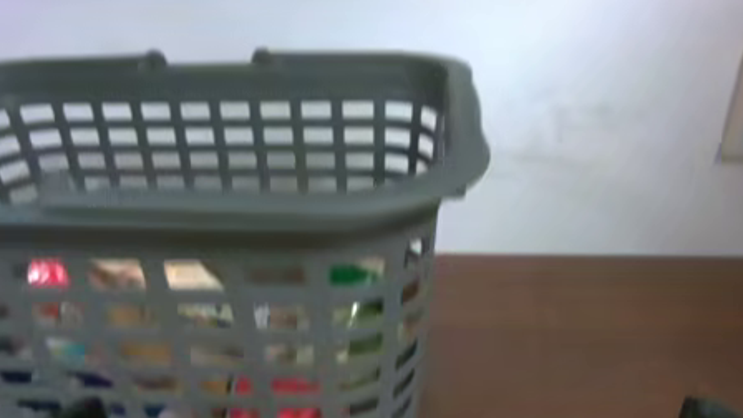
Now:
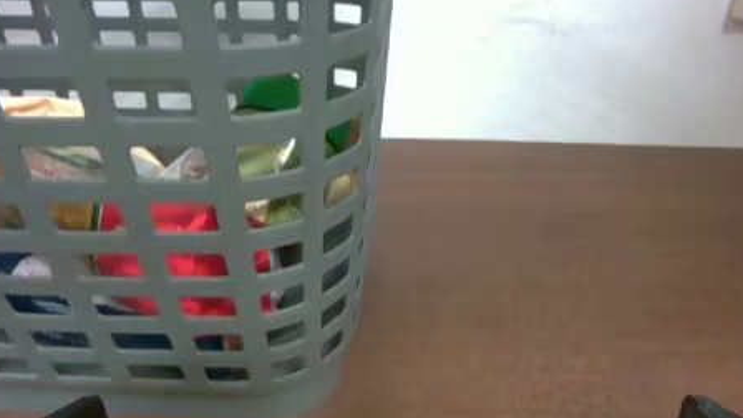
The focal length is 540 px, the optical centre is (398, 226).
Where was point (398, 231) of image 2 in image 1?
[437, 354]
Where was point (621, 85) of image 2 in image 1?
[628, 207]
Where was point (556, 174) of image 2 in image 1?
[572, 291]
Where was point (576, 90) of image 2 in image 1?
[588, 212]
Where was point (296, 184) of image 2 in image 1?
[376, 390]
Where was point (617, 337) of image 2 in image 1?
out of view
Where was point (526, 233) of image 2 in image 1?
[546, 354]
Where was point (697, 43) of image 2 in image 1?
[693, 173]
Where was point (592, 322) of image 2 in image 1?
out of view
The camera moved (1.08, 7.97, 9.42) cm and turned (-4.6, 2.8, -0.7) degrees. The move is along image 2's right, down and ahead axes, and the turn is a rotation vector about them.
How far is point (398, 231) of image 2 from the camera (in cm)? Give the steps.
Same point in image 1: (437, 354)
Lens distortion: small
Without the rotation = (437, 354) rotated by (4.6, -2.8, 0.7) degrees = (409, 309)
Disparity in y = 309 - 231 = 78 px
Pixels from centre = 309 - 226 = 83 px
Depth = (focal length * move down - pixels from centre * move ahead) / disparity = (540 * 7.97 - 83 * 9.42) / 78 = (4303.8 - 781.86) / 78 = 3521.94 / 78 = 45.2 cm
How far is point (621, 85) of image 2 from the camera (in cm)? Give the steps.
Same point in image 1: (628, 207)
Lens distortion: small
Without the rotation = (628, 207) rotated by (4.6, -2.8, 0.7) degrees = (599, 167)
Disparity in y = 167 - 85 = 82 px
Pixels from centre = 167 - 226 = -59 px
Depth = (focal length * move down - pixels from centre * move ahead) / disparity = (540 * 7.97 - (-59) * 9.42) / 82 = (4303.8 - (-555.78)) / 82 = 4859.58 / 82 = 59.3 cm
